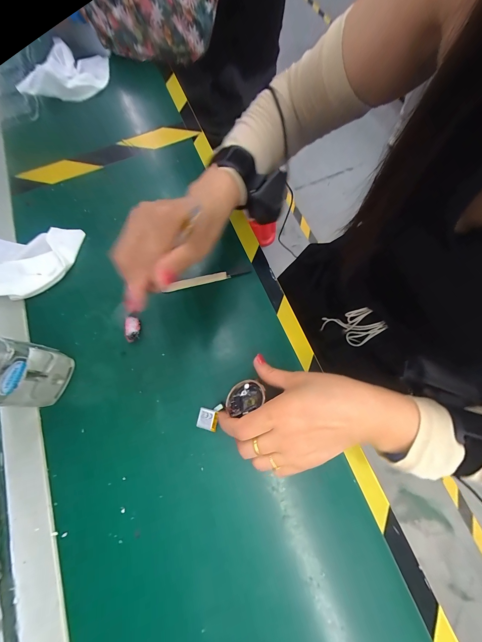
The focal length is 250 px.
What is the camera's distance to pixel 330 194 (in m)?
1.347

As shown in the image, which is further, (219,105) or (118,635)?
(219,105)

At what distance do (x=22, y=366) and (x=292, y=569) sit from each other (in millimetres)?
298

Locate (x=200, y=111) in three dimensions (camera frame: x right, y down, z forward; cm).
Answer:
(-9.4, -49.3, 59.0)

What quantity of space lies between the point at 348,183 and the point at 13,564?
166.3cm

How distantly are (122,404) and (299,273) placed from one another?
1.205ft

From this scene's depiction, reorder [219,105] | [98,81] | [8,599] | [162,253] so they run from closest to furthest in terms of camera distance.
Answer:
[162,253] → [8,599] → [98,81] → [219,105]

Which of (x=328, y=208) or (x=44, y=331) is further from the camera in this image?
(x=328, y=208)

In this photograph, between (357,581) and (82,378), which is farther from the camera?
(82,378)

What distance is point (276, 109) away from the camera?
0.949 feet

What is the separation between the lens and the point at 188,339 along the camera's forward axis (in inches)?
11.41

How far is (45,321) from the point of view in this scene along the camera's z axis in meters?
0.305

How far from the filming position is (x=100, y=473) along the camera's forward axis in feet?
0.830

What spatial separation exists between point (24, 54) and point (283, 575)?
2.688ft

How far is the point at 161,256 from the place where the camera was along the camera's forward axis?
0.650ft

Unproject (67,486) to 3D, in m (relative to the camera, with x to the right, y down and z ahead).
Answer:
(-0.172, 0.165, 0.249)

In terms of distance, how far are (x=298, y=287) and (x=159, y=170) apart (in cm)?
32.6

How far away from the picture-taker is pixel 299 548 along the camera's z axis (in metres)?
0.226

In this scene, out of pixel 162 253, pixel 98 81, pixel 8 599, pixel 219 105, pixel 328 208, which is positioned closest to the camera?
pixel 162 253

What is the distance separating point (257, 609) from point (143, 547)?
0.112m

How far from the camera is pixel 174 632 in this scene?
0.213 m

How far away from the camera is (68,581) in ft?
0.740

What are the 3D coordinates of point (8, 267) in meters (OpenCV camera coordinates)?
(-0.288, -0.067, 0.312)
